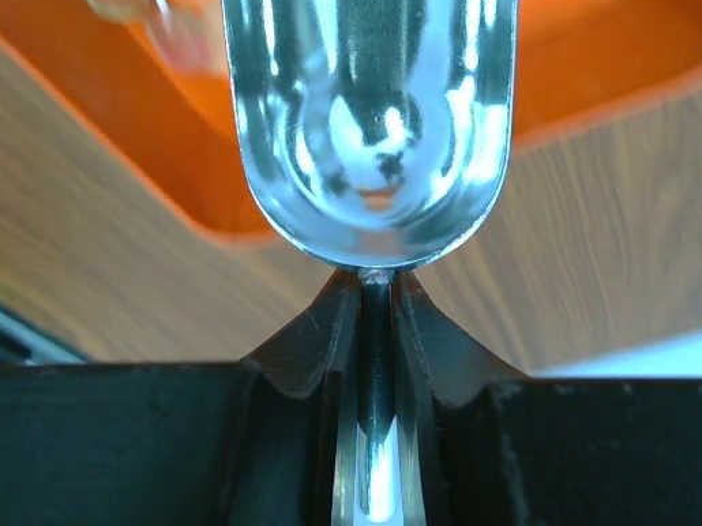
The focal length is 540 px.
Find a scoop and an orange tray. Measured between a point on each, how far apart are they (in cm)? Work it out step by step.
Scoop: pixel (372, 29), depth: about 8.5 cm
Orange tray: pixel (653, 22), depth: about 18.2 cm
Difference across the image: about 10.1 cm
Depth difference = 18.2 - 8.5 = 9.7 cm
Straight-line distance = sqrt(difference across the image^2 + depth difference^2) = sqrt(10.1^2 + 9.7^2) = 14.0 cm
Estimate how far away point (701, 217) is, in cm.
30.2
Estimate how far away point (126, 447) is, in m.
0.031
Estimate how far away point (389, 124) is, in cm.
9.1
